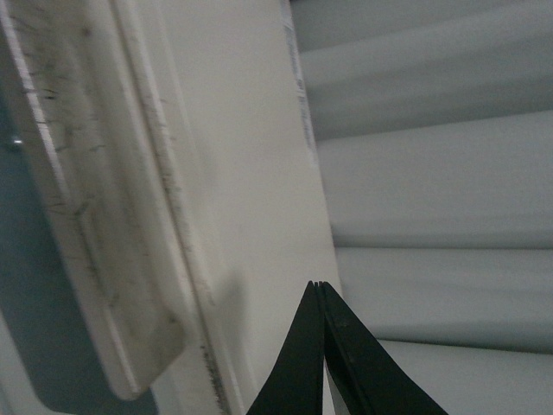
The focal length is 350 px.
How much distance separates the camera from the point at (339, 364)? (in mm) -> approximately 75 mm
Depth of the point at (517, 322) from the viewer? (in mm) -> approximately 288 mm
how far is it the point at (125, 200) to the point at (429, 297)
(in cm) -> approximately 28.3 cm
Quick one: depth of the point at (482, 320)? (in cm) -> approximately 29.9 cm
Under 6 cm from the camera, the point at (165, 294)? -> no
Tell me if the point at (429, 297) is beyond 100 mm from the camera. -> yes
